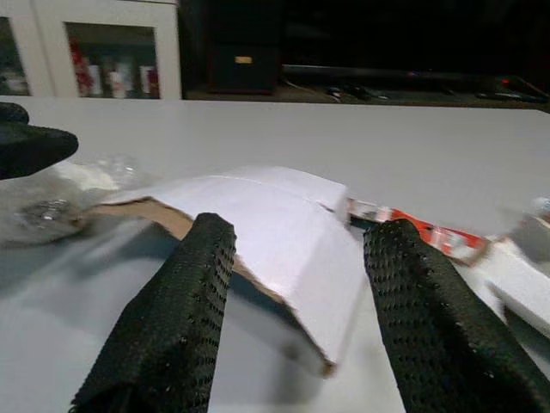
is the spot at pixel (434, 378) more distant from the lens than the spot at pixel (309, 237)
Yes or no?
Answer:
No
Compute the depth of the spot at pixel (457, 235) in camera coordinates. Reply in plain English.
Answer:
I'd estimate 32.0 cm.
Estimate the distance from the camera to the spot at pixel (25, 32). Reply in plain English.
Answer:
That's 90.9 cm.
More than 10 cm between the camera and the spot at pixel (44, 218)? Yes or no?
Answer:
Yes
